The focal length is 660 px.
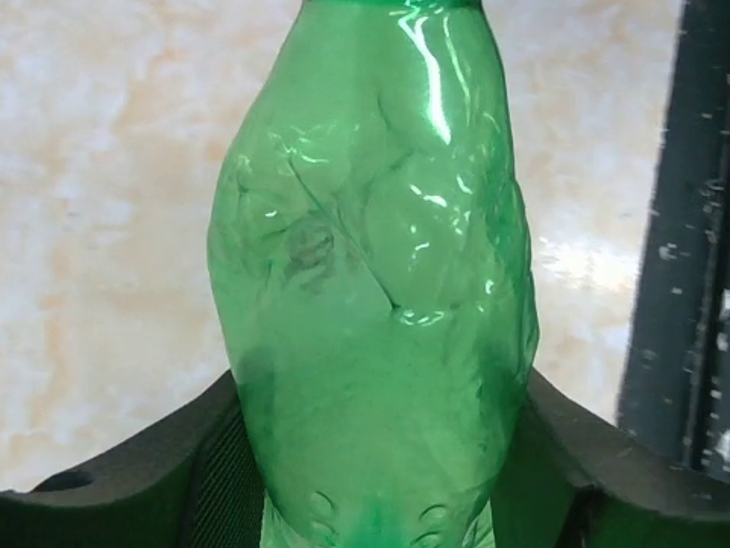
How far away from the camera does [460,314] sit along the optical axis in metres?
0.094

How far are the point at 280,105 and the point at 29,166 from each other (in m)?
0.270

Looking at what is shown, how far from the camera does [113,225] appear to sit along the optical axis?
1.012 ft

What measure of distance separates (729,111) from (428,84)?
0.301 metres

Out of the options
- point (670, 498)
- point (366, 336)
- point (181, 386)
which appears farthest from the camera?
point (181, 386)

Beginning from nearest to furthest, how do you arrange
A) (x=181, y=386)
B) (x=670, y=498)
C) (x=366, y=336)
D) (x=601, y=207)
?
1. (x=670, y=498)
2. (x=366, y=336)
3. (x=181, y=386)
4. (x=601, y=207)

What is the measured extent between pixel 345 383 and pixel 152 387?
21.5 centimetres

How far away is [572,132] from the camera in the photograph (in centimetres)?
32.1

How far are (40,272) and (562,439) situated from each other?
0.276m

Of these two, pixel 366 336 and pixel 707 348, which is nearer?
pixel 366 336

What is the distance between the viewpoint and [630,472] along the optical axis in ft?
0.258

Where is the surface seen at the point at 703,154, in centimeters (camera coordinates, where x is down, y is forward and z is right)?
(-6.0, 32.1, 16.9)

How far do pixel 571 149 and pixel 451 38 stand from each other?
247 millimetres

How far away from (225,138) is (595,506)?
279mm

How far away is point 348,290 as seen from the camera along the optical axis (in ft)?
0.304

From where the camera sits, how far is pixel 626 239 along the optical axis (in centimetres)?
30.6

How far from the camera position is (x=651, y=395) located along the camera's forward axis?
0.951ft

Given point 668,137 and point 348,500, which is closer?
point 348,500

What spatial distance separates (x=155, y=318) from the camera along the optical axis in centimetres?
29.8

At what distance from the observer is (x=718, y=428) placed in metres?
0.283

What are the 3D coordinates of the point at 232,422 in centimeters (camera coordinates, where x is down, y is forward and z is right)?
(2.3, 10.2, -2.0)

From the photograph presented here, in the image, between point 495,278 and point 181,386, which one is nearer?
point 495,278

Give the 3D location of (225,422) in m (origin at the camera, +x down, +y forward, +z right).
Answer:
(0.022, 0.100, -0.021)
